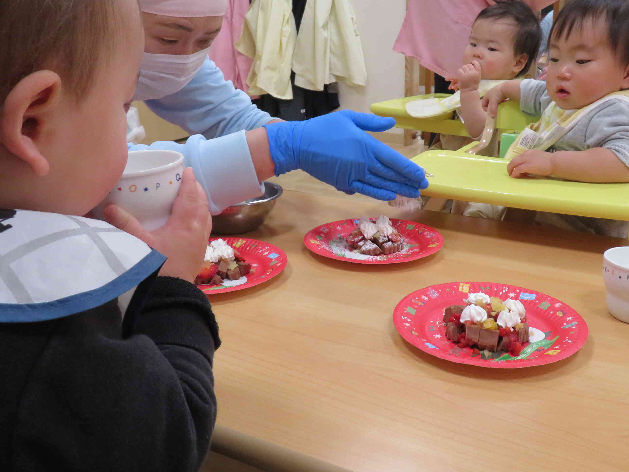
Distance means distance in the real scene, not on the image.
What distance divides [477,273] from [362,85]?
309 centimetres

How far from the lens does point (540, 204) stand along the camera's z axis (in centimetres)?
100

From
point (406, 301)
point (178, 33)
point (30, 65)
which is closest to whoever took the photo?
point (30, 65)

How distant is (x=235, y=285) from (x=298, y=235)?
25cm

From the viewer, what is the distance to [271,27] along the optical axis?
362cm

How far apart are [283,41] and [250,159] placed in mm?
2930

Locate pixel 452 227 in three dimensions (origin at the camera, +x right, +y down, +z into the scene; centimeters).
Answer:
(25, -2, 108)

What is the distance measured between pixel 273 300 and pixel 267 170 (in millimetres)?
277

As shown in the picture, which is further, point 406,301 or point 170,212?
point 406,301

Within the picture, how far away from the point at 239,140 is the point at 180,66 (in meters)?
0.17

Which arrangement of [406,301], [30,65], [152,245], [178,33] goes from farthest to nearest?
[178,33] > [406,301] > [152,245] > [30,65]

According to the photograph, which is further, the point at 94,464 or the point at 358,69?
the point at 358,69

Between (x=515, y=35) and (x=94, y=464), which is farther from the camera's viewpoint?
(x=515, y=35)

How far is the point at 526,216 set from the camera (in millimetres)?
1333

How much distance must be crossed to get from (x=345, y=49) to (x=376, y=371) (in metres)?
3.30

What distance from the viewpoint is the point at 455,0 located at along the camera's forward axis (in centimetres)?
219

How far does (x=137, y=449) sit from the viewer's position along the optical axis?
1.37ft

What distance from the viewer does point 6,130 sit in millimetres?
395

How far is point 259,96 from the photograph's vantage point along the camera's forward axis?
12.9 ft

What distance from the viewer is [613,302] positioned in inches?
28.7

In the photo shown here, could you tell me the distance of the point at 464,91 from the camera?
6.06 feet

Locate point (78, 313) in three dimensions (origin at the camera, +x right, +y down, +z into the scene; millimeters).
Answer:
(-148, 48, 400)

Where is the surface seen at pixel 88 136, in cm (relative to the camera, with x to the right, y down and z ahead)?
(-16, -7, 45)
